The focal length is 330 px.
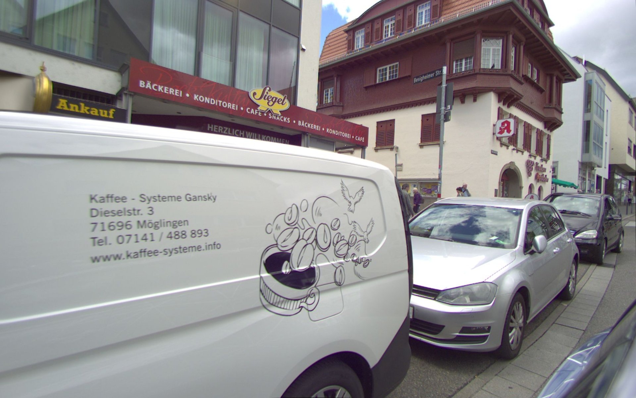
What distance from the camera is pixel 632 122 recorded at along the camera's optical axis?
34.2 meters

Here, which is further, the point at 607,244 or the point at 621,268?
the point at 607,244

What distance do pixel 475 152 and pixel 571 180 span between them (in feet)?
50.4

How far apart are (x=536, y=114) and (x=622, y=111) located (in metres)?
25.6

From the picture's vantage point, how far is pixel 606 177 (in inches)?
1225

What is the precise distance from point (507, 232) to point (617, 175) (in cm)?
4197

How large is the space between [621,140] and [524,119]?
26.5 m

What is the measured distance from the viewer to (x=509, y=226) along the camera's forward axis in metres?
4.56

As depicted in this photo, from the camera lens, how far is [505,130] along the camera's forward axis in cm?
1508

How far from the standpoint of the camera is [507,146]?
16.4m

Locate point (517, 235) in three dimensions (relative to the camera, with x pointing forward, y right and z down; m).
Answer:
(3.70, 2.29, 0.44)

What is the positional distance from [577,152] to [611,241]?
2201cm

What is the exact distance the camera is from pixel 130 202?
1.15m

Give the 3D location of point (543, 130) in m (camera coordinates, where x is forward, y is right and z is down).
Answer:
(19.57, 13.68, -3.68)

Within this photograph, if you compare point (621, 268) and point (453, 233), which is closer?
point (453, 233)

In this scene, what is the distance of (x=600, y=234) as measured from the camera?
7401mm

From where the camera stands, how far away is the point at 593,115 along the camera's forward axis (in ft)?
83.1

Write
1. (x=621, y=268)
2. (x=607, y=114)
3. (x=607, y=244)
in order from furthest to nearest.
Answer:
(x=607, y=114) > (x=607, y=244) > (x=621, y=268)

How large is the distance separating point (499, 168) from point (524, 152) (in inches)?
129

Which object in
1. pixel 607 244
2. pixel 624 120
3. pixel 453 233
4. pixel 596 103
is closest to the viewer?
pixel 453 233

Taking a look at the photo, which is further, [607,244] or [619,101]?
[619,101]

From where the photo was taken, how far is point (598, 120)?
2554cm

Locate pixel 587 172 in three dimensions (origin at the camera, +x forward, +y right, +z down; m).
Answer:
(26.19, 21.76, -1.73)
